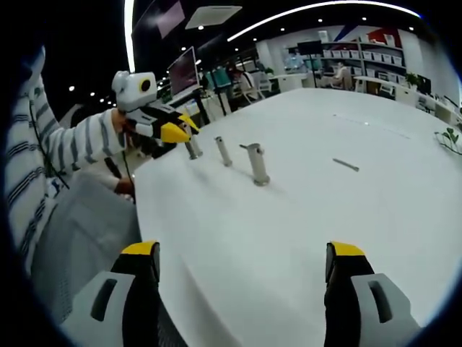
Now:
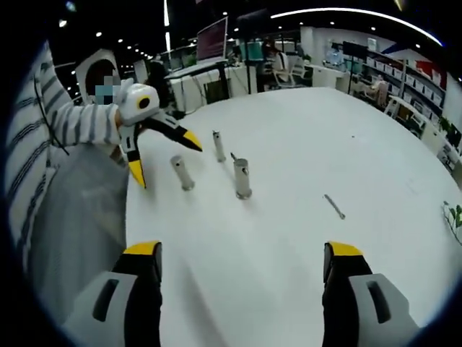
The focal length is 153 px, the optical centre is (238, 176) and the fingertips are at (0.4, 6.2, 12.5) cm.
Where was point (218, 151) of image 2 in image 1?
[223, 156]
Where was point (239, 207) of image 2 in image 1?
[261, 192]
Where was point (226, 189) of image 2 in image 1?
[242, 183]
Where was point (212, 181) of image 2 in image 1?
[225, 181]
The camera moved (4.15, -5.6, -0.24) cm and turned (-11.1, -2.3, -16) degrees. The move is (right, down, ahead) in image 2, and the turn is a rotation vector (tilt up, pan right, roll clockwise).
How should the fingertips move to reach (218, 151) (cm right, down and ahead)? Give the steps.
In image 1: (223, 156)
Lens distortion: small
With the camera's turn undone = (223, 156) rotated by (11.1, 2.3, 16) degrees = (239, 122)
Disparity in y = 122 − 151 = -29 px
Pixels from centre = 122 − 176 = -54 px
Depth = (focal length × move down − pixels from centre × move ahead) ÷ disparity = (153 × (-5.6) − (-54) × (-0.24)) ÷ (-29) = (-856.8 − 12.96) ÷ (-29) = -869.76 ÷ (-29) = 30.0 cm
Right of the camera ≈ -4.1 cm
Down from the camera ≈ -5.0 cm
Offset = (right, down, depth) − fingertips = (-4.1, -5.0, 30.0) − (0.4, 6.2, 12.5) = (-4.5, -11.2, 17.5) cm
Is that point where the fingertips would close? no
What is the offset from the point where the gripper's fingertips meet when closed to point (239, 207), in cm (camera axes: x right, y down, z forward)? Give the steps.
In image 1: (261, 192)
Lens distortion: small
With the camera's turn undone = (261, 192) rotated by (11.1, 2.3, 16) degrees = (266, 169)
Disparity in y = 169 − 207 = -38 px
Pixels from centre = 169 − 176 = -7 px
Depth = (focal length × move down − pixels from centre × move ahead) ÷ disparity = (153 × (-5.6) − (-7) × (-0.24)) ÷ (-38) = (-856.8 − 1.68) ÷ (-38) = -858.48 ÷ (-38) = 22.6 cm
Right of the camera = (x − centre x) × depth ÷ focal length = (239 − 238) × 22.6 ÷ 153 = 0.1 cm
Down from the camera = (y − centre y) × depth ÷ focal length = (207 − 176) × 22.6 ÷ 153 = 4.6 cm
Offset = (right, down, depth) − fingertips = (0.1, 4.6, 22.6) − (0.4, 6.2, 12.5) = (-0.3, -1.6, 10.1) cm
Is that point where the fingertips would close? no
